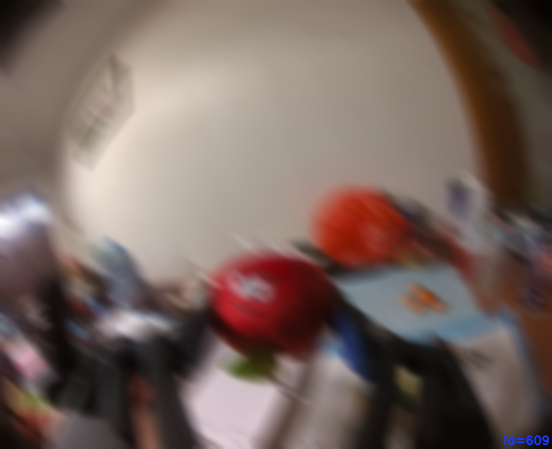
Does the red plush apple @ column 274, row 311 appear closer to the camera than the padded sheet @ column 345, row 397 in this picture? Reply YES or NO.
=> YES
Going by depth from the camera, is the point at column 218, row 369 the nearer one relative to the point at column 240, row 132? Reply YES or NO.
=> YES
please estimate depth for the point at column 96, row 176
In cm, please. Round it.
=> about 137 cm
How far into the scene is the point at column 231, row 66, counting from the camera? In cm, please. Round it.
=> about 73 cm
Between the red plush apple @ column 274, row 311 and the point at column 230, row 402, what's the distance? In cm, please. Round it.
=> about 39 cm
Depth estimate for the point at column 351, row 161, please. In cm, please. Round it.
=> about 73 cm
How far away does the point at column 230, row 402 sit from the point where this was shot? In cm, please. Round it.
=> about 32 cm
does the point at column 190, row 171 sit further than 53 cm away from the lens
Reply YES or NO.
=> YES
